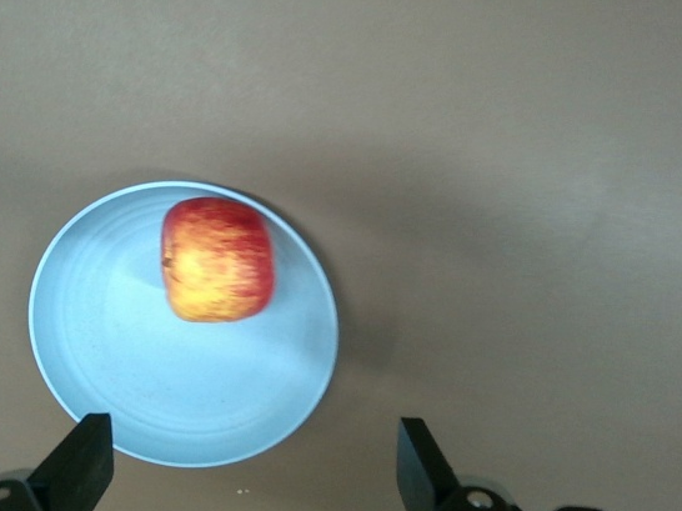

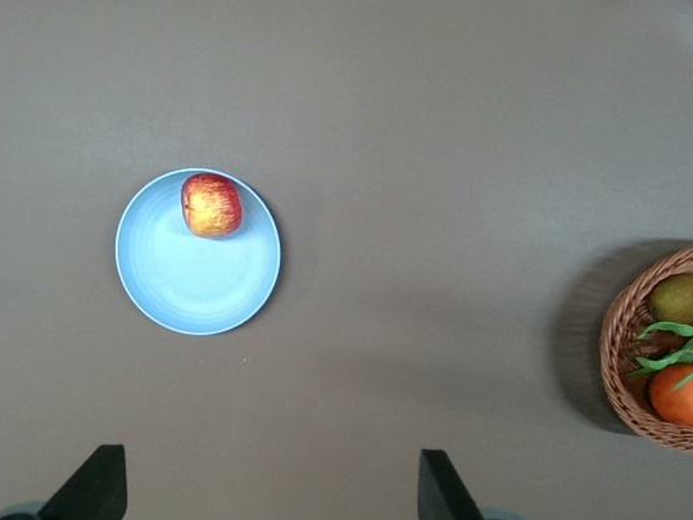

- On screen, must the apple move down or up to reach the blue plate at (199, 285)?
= down
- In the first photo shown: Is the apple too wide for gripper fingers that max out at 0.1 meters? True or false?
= False
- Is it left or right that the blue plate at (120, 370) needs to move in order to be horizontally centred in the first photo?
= right
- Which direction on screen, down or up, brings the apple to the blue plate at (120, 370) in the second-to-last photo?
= down
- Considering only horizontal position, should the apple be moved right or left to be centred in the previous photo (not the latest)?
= right
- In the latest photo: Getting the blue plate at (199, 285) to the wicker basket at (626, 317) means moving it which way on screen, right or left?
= right
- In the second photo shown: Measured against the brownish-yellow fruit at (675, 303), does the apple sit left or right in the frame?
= left
